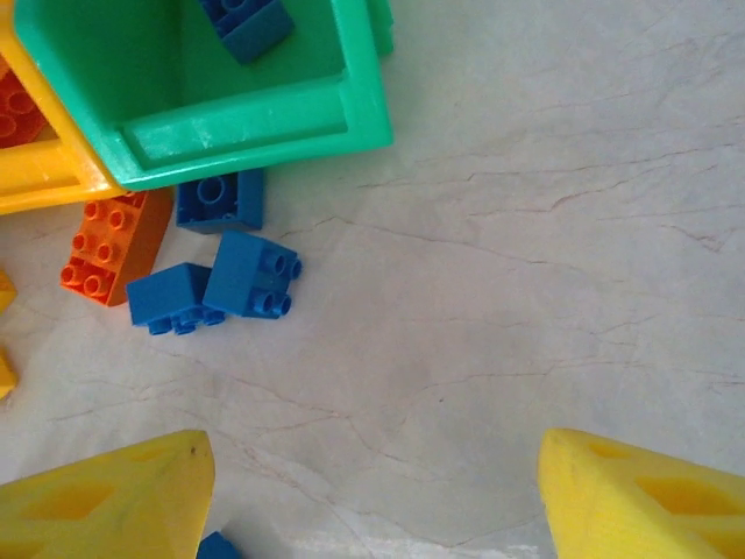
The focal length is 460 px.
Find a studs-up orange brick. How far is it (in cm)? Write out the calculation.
Location: (118, 239)
Edges: (80, 227), (156, 254)
Size in pixels = √((156 − 80)² + (254 − 227)²) = 81 px
True size ≈ 3.7 cm
Distance = focal length × true size / size in pixels = 460 × 3.7 / 81 = 21.0 cm
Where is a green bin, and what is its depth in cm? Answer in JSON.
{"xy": [141, 70], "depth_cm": 20.0}
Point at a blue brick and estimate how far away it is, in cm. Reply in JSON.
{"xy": [167, 297], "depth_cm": 18.5}
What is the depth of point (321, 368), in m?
0.197
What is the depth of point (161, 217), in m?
0.222
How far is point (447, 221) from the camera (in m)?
0.189
